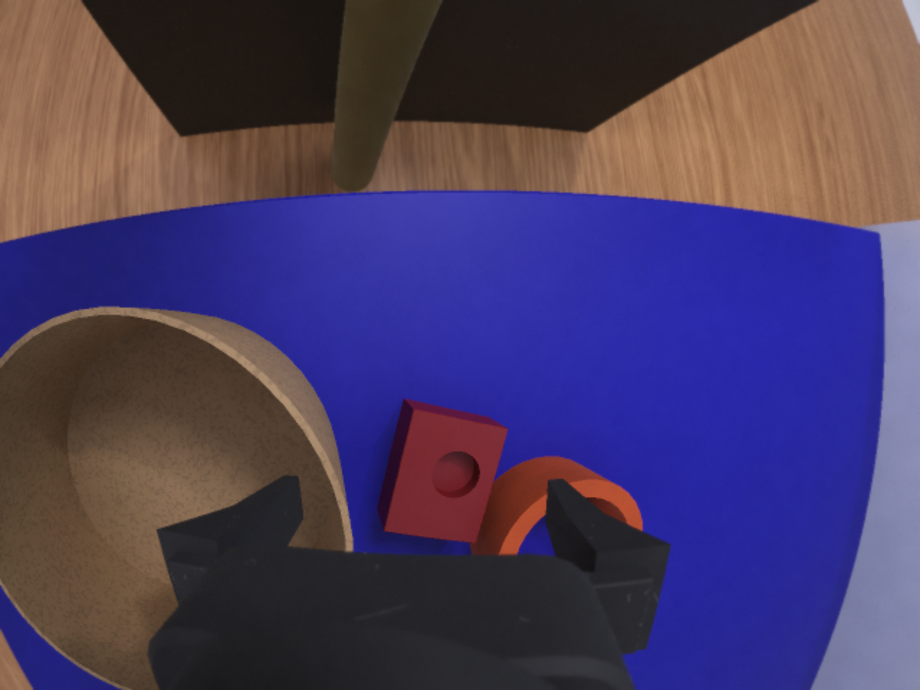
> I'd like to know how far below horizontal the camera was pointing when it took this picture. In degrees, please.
74
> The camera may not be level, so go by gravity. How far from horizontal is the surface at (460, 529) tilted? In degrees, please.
0
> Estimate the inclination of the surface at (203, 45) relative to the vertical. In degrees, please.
0
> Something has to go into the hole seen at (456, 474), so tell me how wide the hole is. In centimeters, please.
2.6
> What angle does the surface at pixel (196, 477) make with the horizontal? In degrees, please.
0
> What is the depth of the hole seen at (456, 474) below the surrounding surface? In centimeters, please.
1.0
